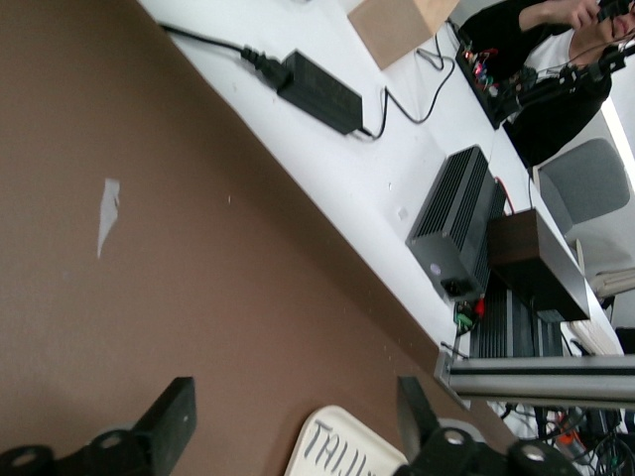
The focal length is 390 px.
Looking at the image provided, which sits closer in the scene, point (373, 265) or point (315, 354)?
point (315, 354)

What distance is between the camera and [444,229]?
0.477 m

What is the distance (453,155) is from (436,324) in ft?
0.968

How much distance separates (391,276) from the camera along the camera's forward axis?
471 millimetres

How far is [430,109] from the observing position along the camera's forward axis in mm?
613

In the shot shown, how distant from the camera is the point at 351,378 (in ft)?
1.229

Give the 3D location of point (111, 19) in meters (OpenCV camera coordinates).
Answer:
(-0.158, -0.169, 0.288)

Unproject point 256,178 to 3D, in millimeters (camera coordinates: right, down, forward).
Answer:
(-59, -58, 352)

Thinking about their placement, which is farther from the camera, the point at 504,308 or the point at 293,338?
the point at 504,308

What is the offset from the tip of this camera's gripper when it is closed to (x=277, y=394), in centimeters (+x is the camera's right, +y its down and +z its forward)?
(-2.5, 6.1, 14.7)

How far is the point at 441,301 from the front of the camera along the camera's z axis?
1.769 feet

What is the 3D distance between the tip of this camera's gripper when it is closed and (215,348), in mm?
137

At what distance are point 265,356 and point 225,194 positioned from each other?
0.138 meters

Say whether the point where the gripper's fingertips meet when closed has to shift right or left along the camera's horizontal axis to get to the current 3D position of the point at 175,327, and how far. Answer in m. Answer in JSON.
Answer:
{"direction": "left", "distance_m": 0.091}

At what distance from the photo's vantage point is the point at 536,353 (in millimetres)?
586

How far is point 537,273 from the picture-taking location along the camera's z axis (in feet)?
1.714

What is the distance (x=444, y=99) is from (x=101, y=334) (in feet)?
2.292

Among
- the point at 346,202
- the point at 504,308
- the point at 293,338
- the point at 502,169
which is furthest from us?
the point at 502,169

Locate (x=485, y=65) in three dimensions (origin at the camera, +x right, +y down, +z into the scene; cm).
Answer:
(39.7, -42.5, 91.7)

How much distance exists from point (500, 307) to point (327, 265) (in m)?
0.320

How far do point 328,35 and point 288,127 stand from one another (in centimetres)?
18.5

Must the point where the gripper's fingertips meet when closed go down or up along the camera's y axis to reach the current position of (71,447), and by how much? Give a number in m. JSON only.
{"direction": "down", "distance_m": 0.052}

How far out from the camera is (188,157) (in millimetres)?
307

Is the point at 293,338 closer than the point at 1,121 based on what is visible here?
No

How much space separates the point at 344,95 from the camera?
1.456ft

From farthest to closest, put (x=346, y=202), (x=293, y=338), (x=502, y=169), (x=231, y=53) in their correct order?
(x=502, y=169) > (x=346, y=202) > (x=231, y=53) > (x=293, y=338)

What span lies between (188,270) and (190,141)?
0.351 feet
